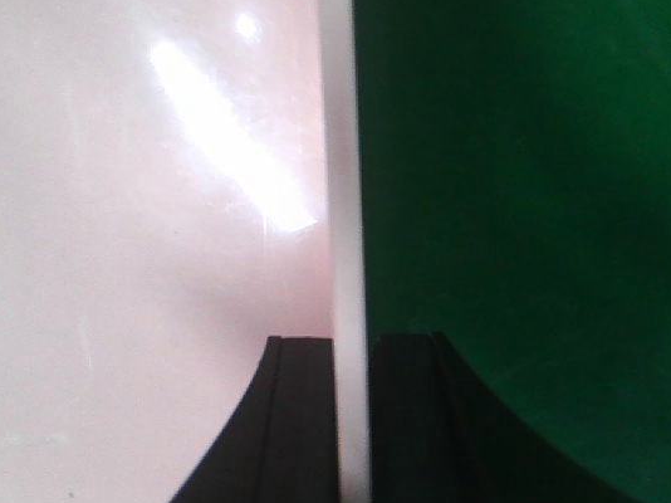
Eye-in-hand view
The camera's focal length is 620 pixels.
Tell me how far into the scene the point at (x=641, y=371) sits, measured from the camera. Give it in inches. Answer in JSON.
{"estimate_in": 8.9}
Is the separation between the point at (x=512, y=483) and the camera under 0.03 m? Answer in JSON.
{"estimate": false}
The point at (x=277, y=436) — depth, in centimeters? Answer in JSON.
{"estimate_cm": 8.6}
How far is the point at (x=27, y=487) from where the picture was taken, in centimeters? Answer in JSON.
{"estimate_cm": 21.8}
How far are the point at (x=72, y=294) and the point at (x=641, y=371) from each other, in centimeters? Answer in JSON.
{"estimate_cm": 20.0}
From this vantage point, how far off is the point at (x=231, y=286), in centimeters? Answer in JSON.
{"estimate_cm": 21.3}
